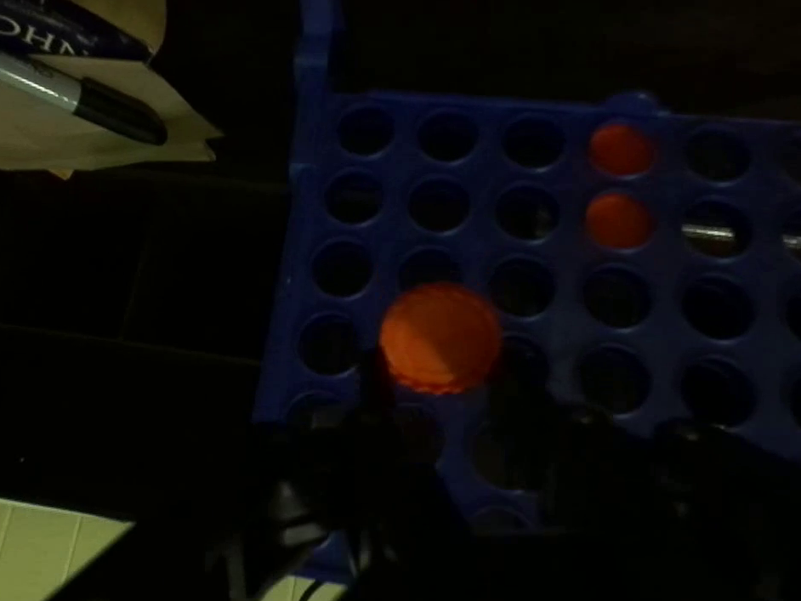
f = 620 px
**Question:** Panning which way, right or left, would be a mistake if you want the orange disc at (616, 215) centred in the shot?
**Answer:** Left.

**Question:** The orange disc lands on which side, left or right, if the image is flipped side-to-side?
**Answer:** Left.

